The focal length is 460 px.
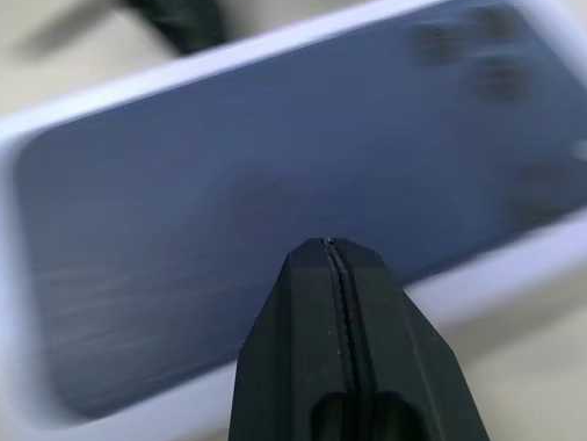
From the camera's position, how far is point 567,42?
14.4 cm

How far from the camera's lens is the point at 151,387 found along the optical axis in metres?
0.091

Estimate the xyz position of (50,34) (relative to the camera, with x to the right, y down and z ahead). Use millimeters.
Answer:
(-95, -73, 175)

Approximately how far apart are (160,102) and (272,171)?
1.48 inches

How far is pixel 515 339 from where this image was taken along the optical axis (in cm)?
11.6

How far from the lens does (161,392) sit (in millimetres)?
90

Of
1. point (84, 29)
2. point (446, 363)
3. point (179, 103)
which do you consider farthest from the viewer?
point (84, 29)

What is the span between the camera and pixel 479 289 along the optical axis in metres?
0.107

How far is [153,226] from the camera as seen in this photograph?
0.103 meters

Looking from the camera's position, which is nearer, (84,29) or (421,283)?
(421,283)

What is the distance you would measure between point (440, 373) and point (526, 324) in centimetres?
6.7

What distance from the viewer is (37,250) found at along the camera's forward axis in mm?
102

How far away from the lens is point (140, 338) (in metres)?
0.093

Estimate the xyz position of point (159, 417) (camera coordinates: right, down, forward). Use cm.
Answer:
(-2.6, 3.9, 8.9)

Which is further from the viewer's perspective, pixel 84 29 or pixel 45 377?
pixel 84 29

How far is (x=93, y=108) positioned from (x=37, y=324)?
5.7 centimetres

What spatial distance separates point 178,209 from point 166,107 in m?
0.032

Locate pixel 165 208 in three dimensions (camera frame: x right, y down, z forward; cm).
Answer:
(-3.0, -0.3, 10.5)

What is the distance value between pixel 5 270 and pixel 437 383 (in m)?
0.093

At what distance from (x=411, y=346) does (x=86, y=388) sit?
6.6cm

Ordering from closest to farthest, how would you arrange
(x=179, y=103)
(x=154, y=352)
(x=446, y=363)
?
(x=446, y=363), (x=154, y=352), (x=179, y=103)

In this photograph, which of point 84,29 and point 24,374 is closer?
point 24,374

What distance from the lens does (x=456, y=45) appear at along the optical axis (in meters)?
0.142
